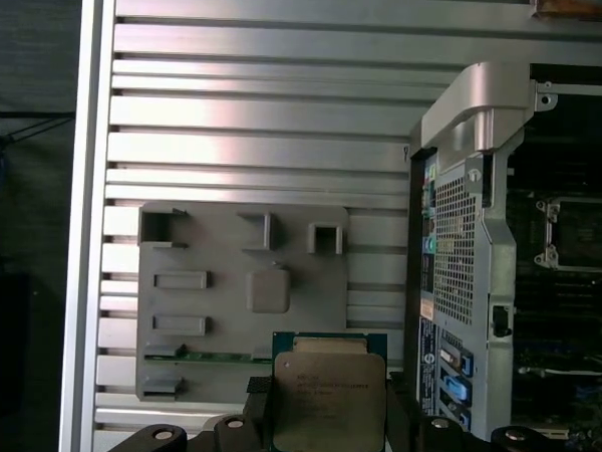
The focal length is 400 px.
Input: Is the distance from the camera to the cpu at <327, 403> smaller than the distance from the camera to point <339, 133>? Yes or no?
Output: Yes.
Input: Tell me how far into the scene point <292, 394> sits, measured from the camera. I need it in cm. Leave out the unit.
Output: 14.9
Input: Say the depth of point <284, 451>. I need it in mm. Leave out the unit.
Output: 148
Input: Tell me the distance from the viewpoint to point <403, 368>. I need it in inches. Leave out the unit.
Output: 15.9
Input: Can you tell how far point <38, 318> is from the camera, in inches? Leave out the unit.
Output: 50.3
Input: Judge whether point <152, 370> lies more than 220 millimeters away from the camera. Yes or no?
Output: Yes.
